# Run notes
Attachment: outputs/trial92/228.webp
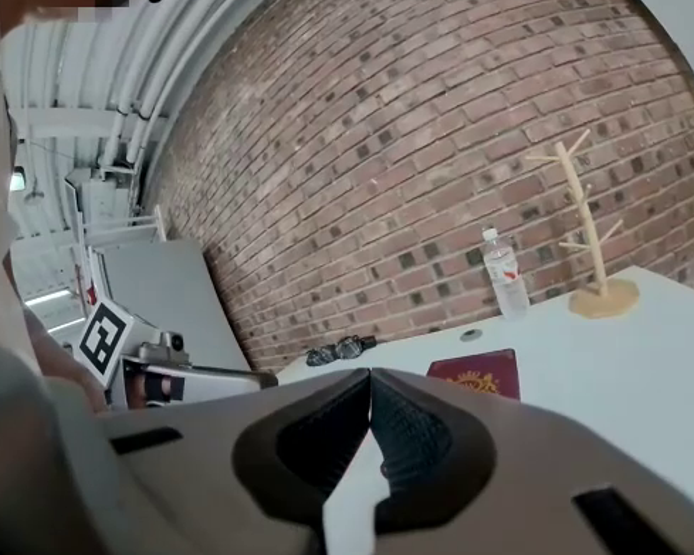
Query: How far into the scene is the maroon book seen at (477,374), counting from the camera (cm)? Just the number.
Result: 28.5
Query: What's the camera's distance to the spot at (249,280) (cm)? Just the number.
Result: 100.8
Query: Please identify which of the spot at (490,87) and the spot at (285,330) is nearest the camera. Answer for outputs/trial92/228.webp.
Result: spot at (490,87)
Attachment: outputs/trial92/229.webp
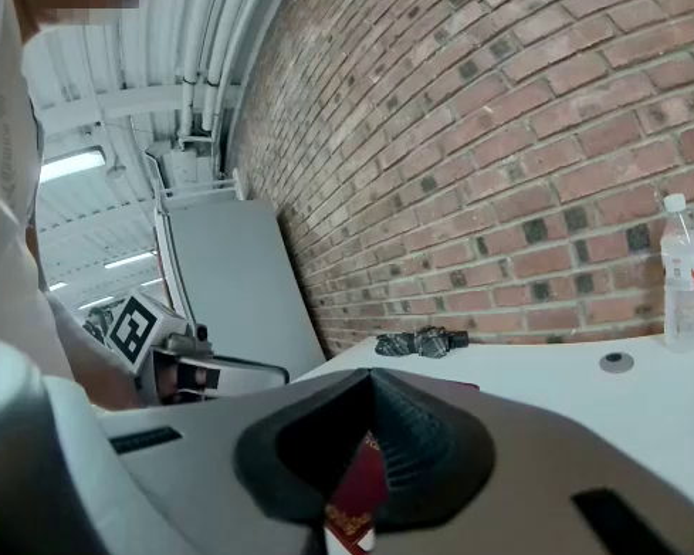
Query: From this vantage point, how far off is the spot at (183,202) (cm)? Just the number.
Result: 134.2
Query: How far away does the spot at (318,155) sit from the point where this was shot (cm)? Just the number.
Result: 74.8
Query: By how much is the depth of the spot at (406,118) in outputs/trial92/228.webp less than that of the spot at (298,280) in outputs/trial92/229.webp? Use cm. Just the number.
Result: 74.7
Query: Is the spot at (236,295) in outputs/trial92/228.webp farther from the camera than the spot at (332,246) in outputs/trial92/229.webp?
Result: yes
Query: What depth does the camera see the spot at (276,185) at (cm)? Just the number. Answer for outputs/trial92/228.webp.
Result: 78.2
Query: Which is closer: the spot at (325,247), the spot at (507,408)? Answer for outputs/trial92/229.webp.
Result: spot at (507,408)
